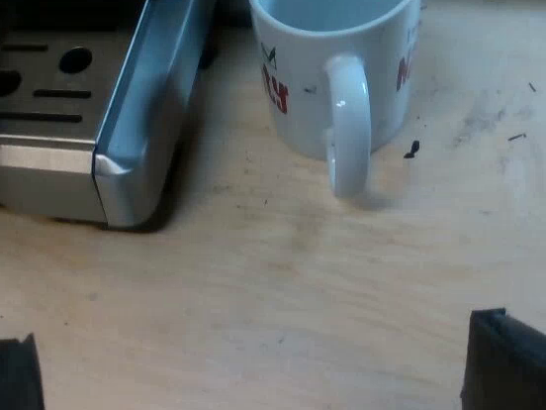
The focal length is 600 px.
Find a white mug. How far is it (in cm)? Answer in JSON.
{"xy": [338, 45], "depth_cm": 27.0}
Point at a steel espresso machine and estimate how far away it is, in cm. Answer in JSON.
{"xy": [52, 90], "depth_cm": 33.2}
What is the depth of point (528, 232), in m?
0.310
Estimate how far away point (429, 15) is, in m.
0.388
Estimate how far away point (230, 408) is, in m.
0.292
